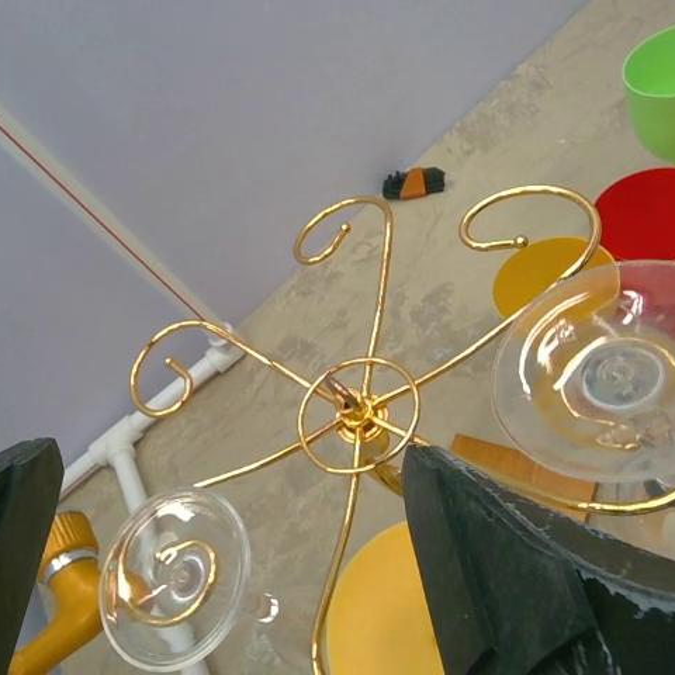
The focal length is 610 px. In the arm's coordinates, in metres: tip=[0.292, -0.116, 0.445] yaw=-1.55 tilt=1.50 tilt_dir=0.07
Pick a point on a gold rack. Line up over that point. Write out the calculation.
Gold rack: at (362, 425)
Where the gripper would land: (357, 542)
Error right in the image ≈ -0.002 m
Error up in the image ≈ 0.058 m
Image right, in the arm's axes = (cos(yaw), sin(yaw)) = (cos(-1.55), sin(-1.55)) = (0.021, -1.000)
Image up, in the arm's axes = (-sin(yaw), cos(yaw)) = (1.000, 0.021)
Move = error right × image right + error up × image up = -0.002 × (0.021, -1.000) + 0.058 × (1.000, 0.021) = (0.058, 0.003) m
New position = tip + move = (0.292, -0.116) + (0.058, 0.003) = (0.350, -0.113) m
Distance to move = √(0.058² + 0.003²) = 0.058 m
Lined up before moving (within 0.02 m)? 0.058 ≥ 0.02, so no
